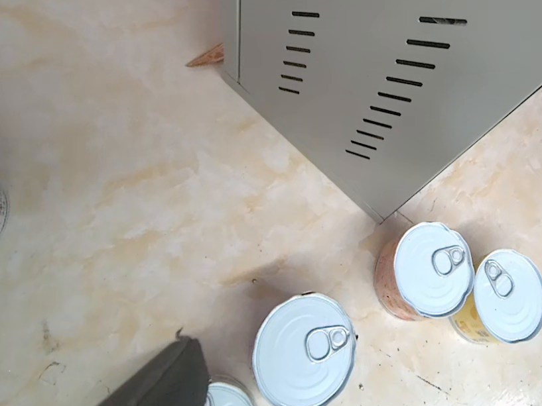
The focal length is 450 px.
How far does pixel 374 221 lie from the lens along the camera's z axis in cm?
44.3

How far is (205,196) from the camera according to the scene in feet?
1.448

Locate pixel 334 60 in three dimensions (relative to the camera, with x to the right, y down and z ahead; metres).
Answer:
(0.041, -0.089, 0.292)

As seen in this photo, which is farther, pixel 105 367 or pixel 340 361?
pixel 105 367

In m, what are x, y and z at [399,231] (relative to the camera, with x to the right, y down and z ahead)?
(0.127, 0.028, 0.442)

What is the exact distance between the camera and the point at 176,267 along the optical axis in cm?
42.7

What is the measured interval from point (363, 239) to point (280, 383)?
144 mm

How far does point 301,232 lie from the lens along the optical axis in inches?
17.24

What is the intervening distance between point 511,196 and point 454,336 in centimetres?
15.7

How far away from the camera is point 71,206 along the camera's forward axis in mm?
434

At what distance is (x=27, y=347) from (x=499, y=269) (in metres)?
0.366

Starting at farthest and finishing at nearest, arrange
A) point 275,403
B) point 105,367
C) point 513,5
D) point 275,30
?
point 105,367
point 275,403
point 275,30
point 513,5

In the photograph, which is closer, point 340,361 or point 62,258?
point 340,361

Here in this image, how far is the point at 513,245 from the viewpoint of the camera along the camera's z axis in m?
0.445

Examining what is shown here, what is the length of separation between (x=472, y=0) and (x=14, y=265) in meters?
0.386

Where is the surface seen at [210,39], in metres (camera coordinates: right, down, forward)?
(-0.060, -0.159, 0.478)

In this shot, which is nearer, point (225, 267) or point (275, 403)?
point (275, 403)

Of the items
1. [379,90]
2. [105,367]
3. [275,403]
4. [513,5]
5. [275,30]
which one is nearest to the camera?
[513,5]

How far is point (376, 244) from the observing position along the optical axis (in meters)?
0.438

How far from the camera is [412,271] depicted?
372mm

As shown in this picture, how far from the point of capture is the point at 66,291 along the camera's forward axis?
0.420m

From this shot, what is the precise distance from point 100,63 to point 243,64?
14.1cm

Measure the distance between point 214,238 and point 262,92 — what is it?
12.7cm
